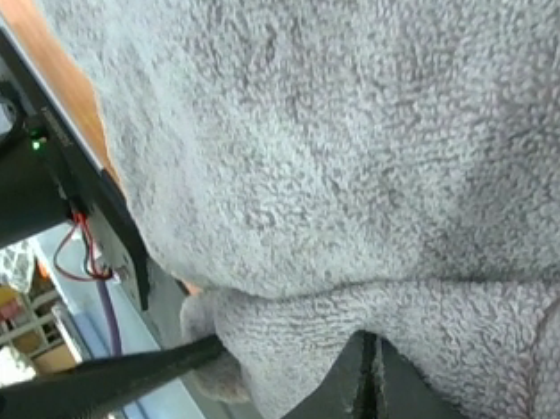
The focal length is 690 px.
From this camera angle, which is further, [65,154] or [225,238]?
[65,154]

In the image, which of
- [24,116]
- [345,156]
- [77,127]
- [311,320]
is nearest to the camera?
[345,156]

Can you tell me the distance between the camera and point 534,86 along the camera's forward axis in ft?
0.290

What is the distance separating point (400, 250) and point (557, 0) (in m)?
0.056

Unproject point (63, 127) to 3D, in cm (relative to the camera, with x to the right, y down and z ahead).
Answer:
(-12.3, -4.7, 42.5)

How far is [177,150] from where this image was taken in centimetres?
18.7

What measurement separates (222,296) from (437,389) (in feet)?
0.347

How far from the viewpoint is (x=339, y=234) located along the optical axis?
0.136 metres

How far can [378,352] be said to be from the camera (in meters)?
0.124

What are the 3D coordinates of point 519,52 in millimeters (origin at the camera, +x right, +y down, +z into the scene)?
(31, -21, 88)

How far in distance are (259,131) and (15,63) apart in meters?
0.354

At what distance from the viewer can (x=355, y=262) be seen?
5.39 inches

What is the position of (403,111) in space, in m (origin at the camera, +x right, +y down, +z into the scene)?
(0.020, -0.016, 0.109)

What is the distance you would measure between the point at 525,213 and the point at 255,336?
0.342ft

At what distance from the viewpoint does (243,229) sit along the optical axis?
0.531ft

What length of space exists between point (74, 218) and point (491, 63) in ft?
1.301

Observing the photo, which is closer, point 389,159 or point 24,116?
point 389,159

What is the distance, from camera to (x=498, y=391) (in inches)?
3.98

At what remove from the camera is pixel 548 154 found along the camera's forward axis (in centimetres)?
9.2

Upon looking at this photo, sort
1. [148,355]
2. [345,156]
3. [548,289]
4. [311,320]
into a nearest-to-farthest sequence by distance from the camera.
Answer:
[548,289]
[345,156]
[311,320]
[148,355]

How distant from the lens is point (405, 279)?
5.05 inches

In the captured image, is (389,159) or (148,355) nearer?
(389,159)

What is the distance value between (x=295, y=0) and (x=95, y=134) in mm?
277
